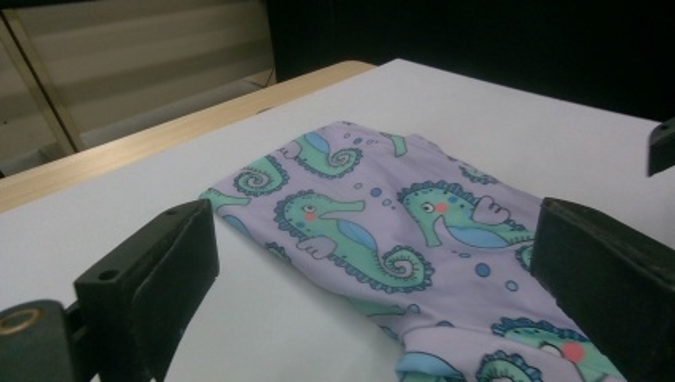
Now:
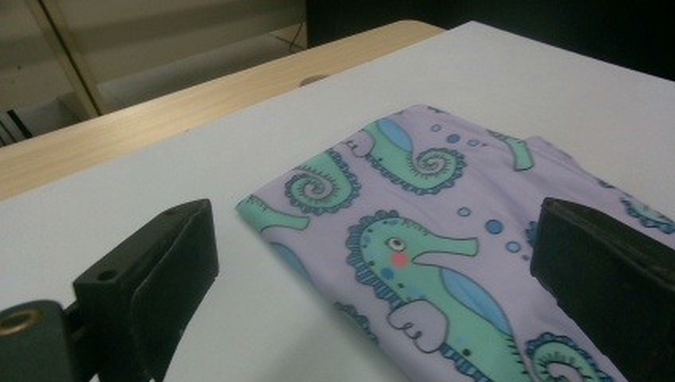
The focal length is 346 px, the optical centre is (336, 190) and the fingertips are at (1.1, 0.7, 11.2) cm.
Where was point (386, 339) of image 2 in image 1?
[294, 257]
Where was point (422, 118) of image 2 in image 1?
[338, 130]
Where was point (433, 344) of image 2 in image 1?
[323, 254]
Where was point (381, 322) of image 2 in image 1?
[292, 248]
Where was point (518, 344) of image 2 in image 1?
[378, 254]
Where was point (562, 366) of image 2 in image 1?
[403, 262]
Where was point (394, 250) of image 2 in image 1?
[307, 212]
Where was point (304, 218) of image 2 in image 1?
[247, 199]
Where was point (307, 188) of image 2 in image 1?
[250, 181]
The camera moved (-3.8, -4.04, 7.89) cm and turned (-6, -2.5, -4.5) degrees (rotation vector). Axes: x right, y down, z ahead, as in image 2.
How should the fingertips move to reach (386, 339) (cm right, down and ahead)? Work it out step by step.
Same point in image 1: (294, 257)
Lens distortion: small
Corrected for the turn = (294, 257) rotated by (6, 2.5, 4.5) degrees = (306, 217)
Shift in y = 217 - 339 = -122 px
Pixels from centre = 217 - 190 = 27 px
Depth = (focal length * move down - pixels from centre * move ahead) / shift = (346 * (-4.04) - 27 * 7.89) / (-122) = (-1397.84 - 213.03) / (-122) = -1610.87 / (-122) = 13.2 cm
Right of the camera = (x - centre x) * depth / focal length = (386 - 336) * 13.2 / 346 = 1.9 cm
Down from the camera = (y - centre y) * depth / focal length = (339 - 190) * 13.2 / 346 = 5.7 cm
From the fingertips = (right, down, depth) - fingertips = (1.9, 5.7, 13.2) - (1.1, 0.7, 11.2) = (0.8, 5.0, 2.0) cm
Between the fingers? no
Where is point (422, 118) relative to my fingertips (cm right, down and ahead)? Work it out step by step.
Same point in image 1: (338, 130)
Lens distortion: small
Corrected for the turn = (338, 130) rotated by (6, 2.5, 4.5) degrees = (360, 93)
Shift in x = 360 - 422 = -62 px
Pixels from centre = 360 - 336 = 24 px
Depth = (focal length * move right - pixels from centre * move ahead) / shift = (346 * (-3.8) - 24 * 7.89) / (-62) = (-1314.8 - 189.36) / (-62) = -1504.16 / (-62) = 24.3 cm
Right of the camera = (x - centre x) * depth / focal length = (422 - 336) * 24.3 / 346 = 6.0 cm
Down from the camera = (y - centre y) * depth / focal length = (118 - 190) * 24.3 / 346 = -5.1 cm
From the fingertips = (right, down, depth) - fingertips = (6.0, -5.1, 24.3) - (1.1, 0.7, 11.2) = (4.9, -5.8, 13.1) cm
Between the fingers? no
